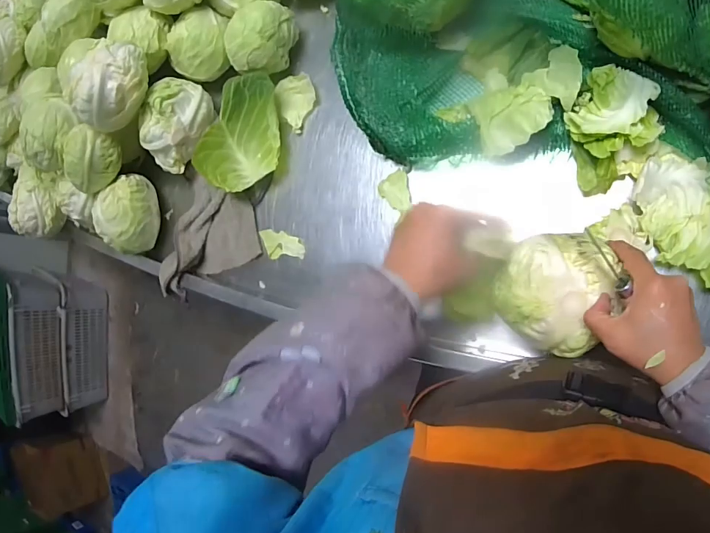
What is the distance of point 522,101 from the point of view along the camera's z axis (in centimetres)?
43.4

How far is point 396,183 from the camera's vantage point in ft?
1.723

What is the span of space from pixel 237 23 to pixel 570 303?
52.1cm

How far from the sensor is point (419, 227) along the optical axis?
360 mm

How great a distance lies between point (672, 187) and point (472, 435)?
36.4 cm

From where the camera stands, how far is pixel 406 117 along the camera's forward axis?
0.466 m

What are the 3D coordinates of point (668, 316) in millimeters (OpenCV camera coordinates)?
(230, 45, 278)

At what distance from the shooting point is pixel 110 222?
1.961 ft

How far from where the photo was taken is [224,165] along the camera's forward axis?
59.0cm

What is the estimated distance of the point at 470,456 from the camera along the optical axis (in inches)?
8.96

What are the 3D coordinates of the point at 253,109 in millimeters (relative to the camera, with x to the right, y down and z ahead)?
(-148, -207, 586)

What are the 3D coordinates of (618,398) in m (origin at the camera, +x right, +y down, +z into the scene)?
(0.191, 0.106, 0.289)

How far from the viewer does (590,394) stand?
0.291 meters

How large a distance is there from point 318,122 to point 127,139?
342 millimetres

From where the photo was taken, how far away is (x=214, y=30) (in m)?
0.567
